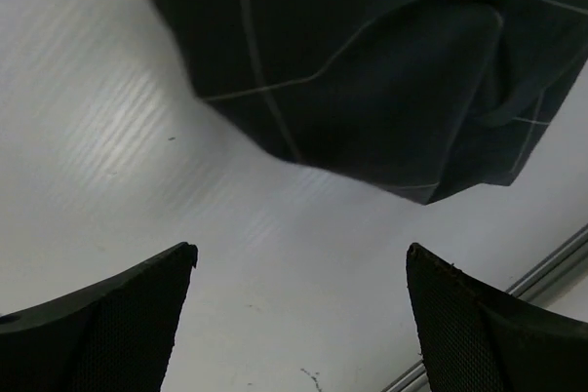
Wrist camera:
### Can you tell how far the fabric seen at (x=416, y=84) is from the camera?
6.2 in.

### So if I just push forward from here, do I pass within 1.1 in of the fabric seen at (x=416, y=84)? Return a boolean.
False

